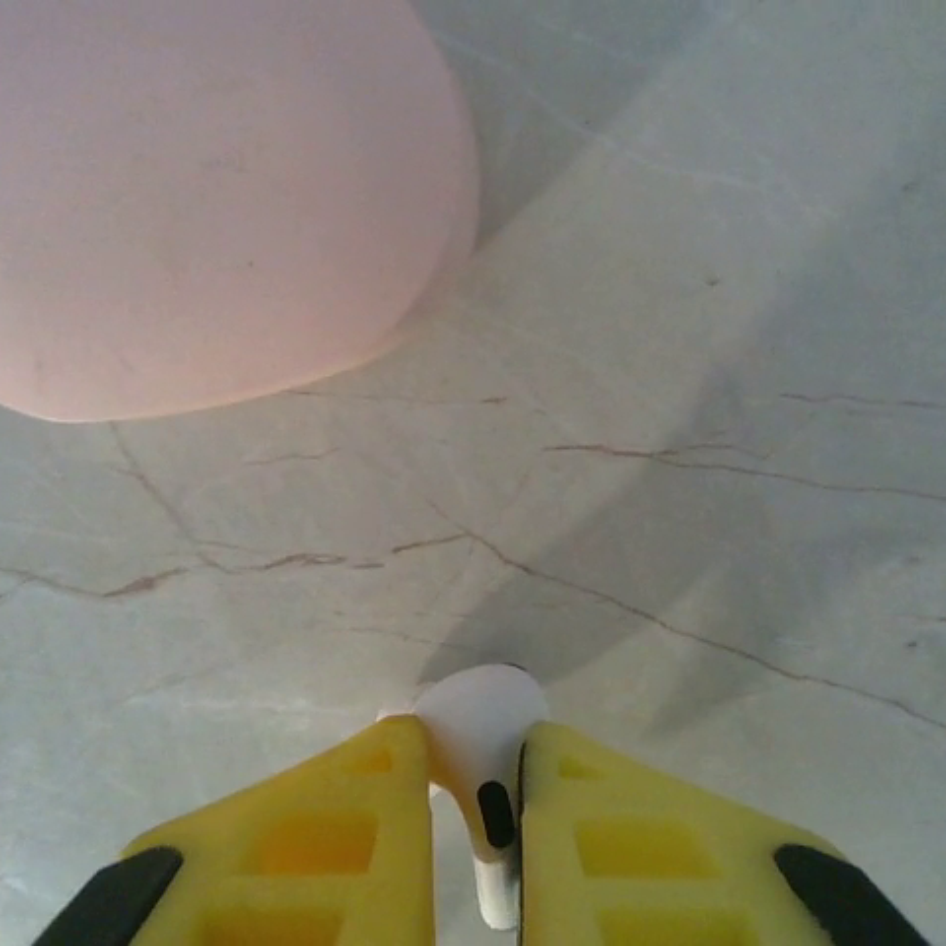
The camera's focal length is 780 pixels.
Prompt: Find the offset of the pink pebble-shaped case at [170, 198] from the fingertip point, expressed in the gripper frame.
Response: Left 0.028 m / up 0.064 m / forward 0.006 m.

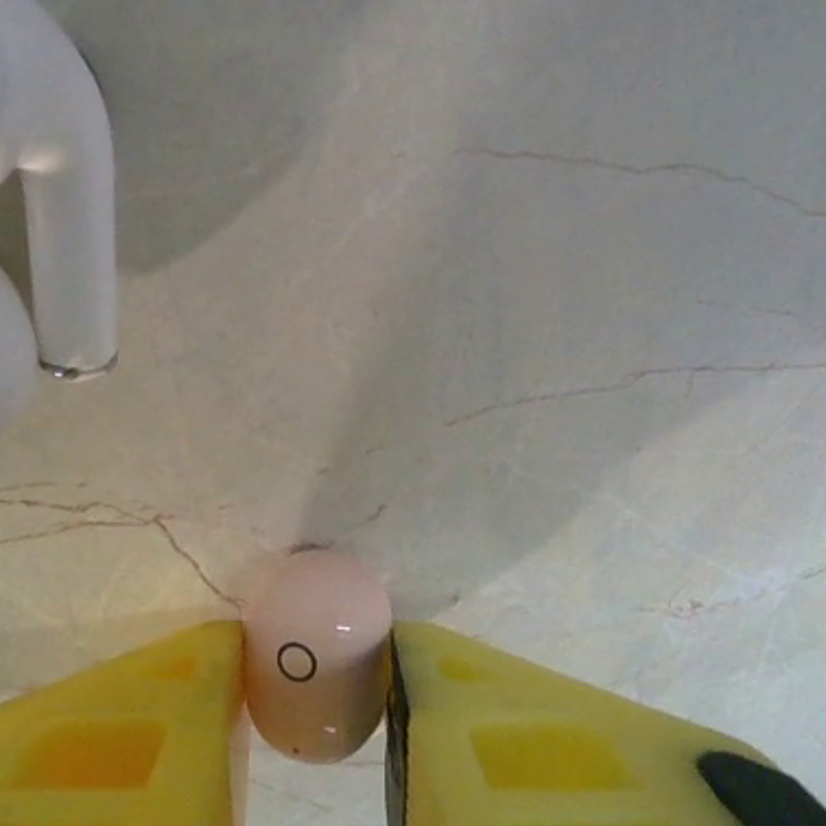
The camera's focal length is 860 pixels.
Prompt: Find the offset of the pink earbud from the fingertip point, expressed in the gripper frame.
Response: Left 0.000 m / up 0.008 m / back 0.005 m.

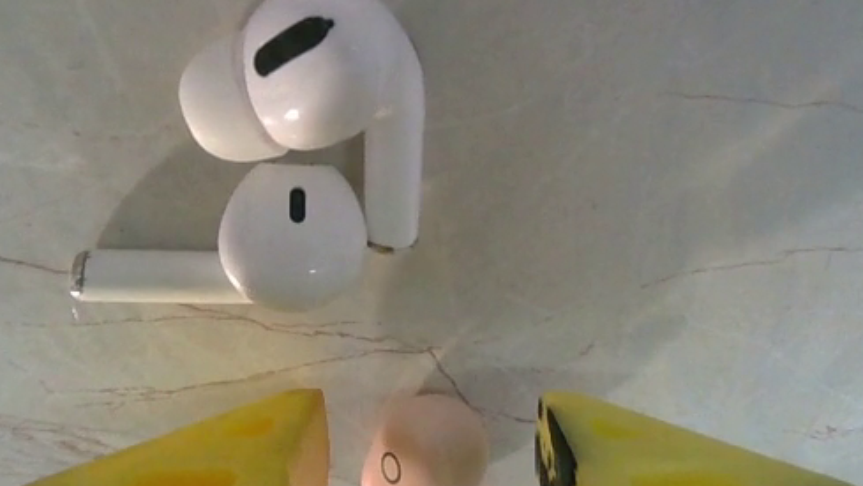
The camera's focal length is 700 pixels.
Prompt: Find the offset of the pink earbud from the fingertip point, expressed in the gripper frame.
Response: Left 0.001 m / down 0.007 m / back 0.002 m.

